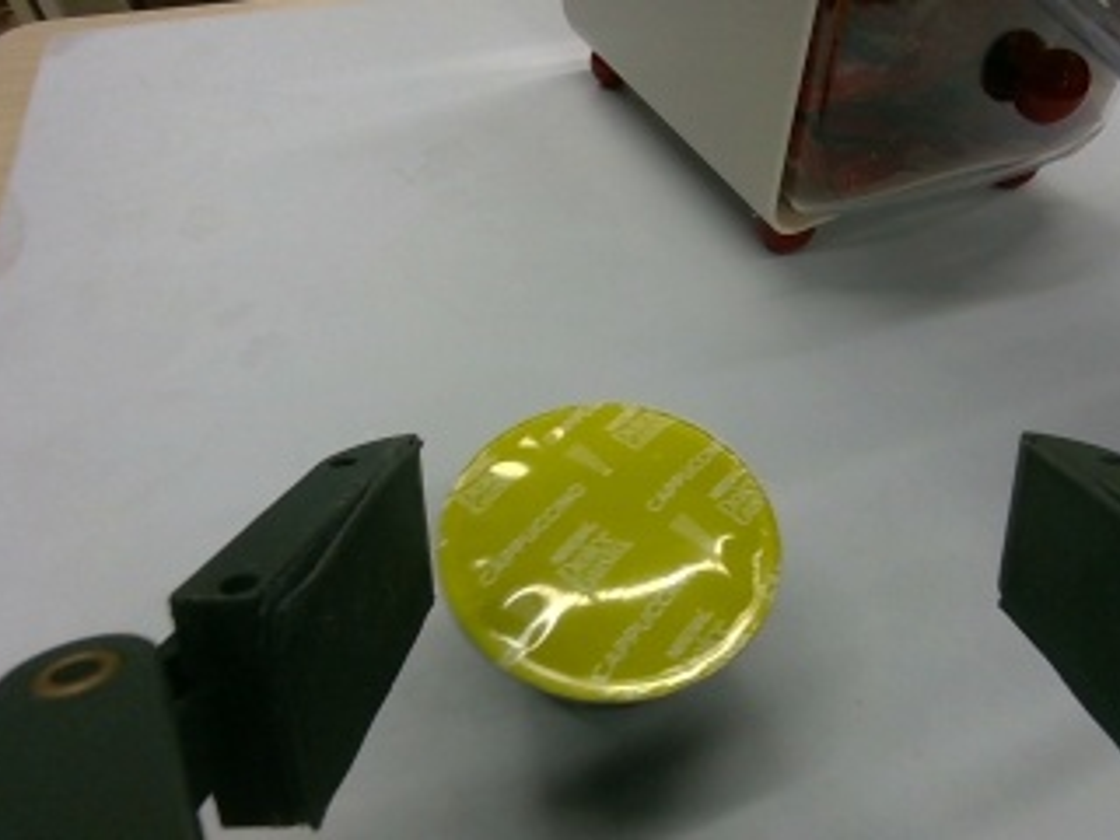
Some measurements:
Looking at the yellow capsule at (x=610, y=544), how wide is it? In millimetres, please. Around 48 millimetres, I'd say.
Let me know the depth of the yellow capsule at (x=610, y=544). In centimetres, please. Its depth is about 11.0 centimetres.
